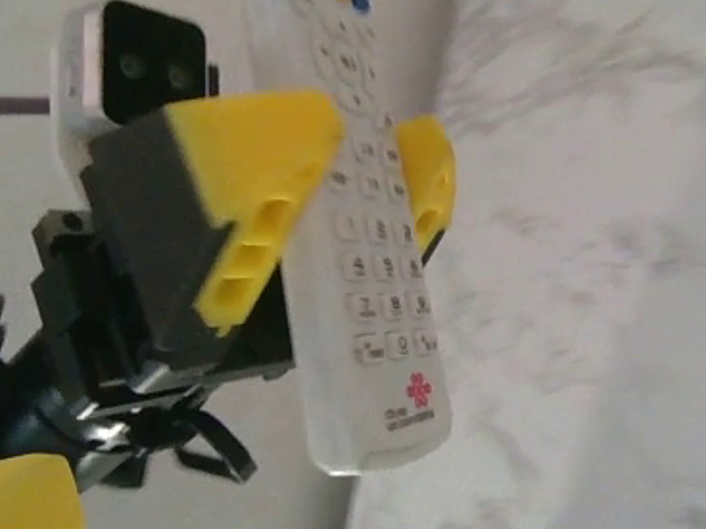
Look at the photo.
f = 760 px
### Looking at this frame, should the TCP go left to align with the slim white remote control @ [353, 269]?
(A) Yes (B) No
(A)

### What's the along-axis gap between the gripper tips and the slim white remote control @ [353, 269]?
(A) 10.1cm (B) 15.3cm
(A)

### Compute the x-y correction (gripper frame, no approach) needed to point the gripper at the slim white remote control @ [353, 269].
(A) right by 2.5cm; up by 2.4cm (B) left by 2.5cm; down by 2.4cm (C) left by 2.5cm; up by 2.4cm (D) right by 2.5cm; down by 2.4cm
(B)

